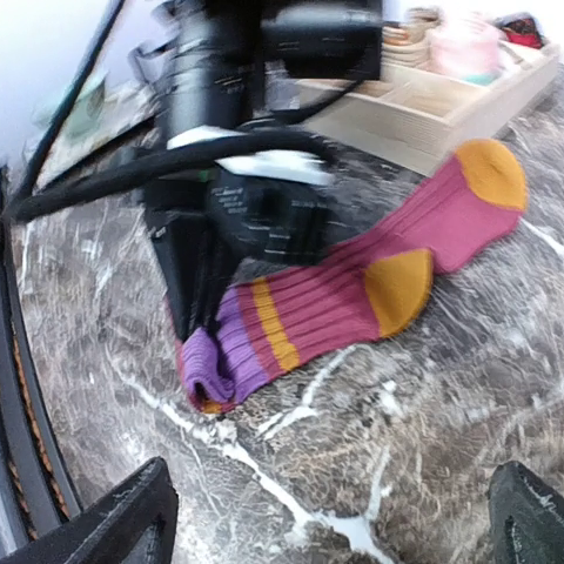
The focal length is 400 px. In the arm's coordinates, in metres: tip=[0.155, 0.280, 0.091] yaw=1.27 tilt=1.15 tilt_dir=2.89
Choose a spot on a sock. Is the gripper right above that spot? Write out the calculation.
Sock: at (470, 202)
Going straight down, the gripper lands at: (357, 522)
Error right in the picture ≈ 0.089 m
Error up in the picture ≈ 0.200 m
Picture right, in the arm's axes = (cos(yaw), sin(yaw)) = (cos(1.27), sin(1.27)) = (0.296, 0.955)
Picture up, in the arm's axes = (-sin(yaw), cos(yaw)) = (-0.955, 0.296)
Move = error right · picture right + error up · picture up = 0.089 · (0.296, 0.955) + 0.200 · (-0.955, 0.296) = (-0.165, 0.144) m
New position = tip + move = (0.155, 0.280) + (-0.165, 0.144) = (-0.010, 0.424) m
Length of the move = √((-0.165)² + 0.144²) = 0.219 m
Lined up (within 0.02 m)? 0.219 ≥ 0.02, so no
